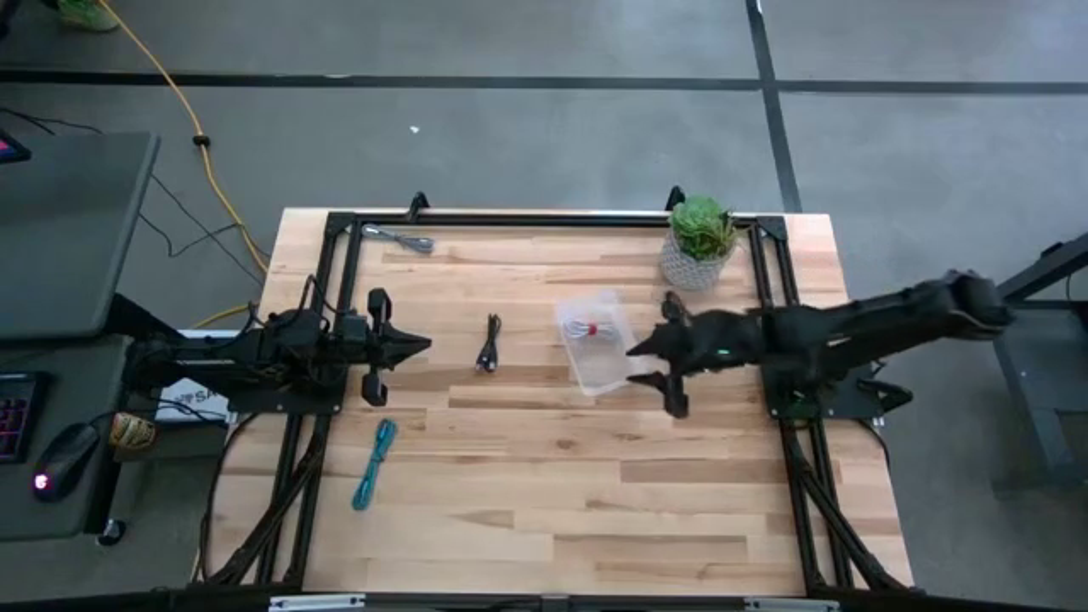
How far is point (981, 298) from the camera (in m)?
0.709
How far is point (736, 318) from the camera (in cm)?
70.9
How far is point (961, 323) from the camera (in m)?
0.697
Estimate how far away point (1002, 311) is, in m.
0.697
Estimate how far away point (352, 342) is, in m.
0.802
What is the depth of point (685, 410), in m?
0.798
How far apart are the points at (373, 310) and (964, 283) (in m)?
0.860
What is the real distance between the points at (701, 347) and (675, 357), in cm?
5.8
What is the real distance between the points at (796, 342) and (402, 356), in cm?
59.4
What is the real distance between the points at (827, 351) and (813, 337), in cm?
20.0
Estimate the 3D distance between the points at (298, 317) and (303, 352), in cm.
5.8
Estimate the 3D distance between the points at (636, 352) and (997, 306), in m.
0.483
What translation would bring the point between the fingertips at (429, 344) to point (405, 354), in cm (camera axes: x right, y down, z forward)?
-3.8, 1.6, -0.4
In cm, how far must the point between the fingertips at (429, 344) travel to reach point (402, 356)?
4.9
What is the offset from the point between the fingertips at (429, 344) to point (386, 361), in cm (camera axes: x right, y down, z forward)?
-6.0, 2.5, -3.2
